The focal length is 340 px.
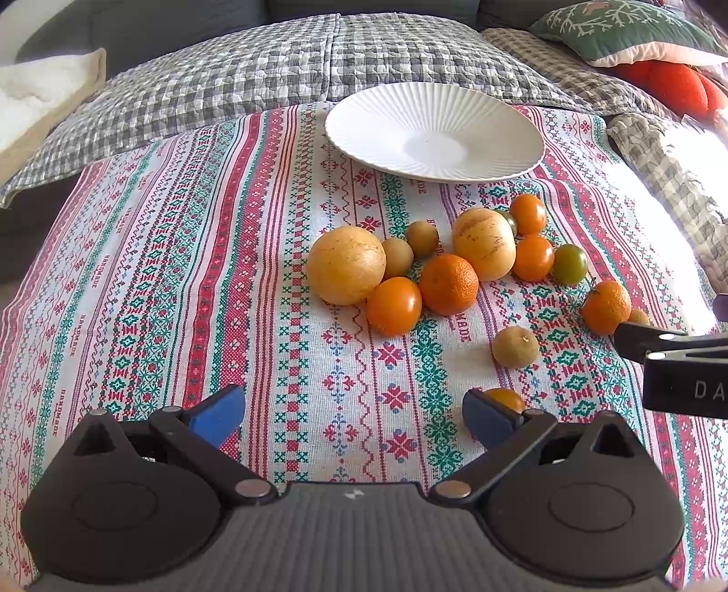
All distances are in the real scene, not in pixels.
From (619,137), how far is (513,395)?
41.3 centimetres

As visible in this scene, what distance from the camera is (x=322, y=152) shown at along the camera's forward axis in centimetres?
30.6

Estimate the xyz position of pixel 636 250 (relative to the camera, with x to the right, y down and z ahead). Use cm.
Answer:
(25.9, -5.6, 22.7)

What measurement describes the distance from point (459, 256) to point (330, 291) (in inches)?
3.33

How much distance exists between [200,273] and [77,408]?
0.492 ft

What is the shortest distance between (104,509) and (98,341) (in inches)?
9.33

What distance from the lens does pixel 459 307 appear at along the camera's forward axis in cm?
19.9

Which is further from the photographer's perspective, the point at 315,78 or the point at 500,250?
the point at 315,78

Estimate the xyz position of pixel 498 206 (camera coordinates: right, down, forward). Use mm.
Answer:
(125, -91, 264)

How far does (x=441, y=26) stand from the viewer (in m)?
0.526

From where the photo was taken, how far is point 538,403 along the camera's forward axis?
17.6cm

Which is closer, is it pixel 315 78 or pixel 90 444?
pixel 90 444

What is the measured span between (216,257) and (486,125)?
30.1cm

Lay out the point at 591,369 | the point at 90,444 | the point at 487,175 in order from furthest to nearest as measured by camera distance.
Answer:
the point at 487,175 > the point at 591,369 > the point at 90,444

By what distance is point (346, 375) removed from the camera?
0.193 m

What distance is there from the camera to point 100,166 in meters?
0.382

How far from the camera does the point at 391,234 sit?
0.257 metres

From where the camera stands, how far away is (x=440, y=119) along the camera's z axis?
324 millimetres

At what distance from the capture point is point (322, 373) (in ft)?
0.630

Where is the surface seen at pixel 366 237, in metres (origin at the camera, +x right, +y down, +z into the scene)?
(0.008, -0.044, 0.200)

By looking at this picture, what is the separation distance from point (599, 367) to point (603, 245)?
124 millimetres

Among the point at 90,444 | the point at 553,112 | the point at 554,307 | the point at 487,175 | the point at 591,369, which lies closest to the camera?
the point at 90,444

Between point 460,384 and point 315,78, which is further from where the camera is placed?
point 315,78
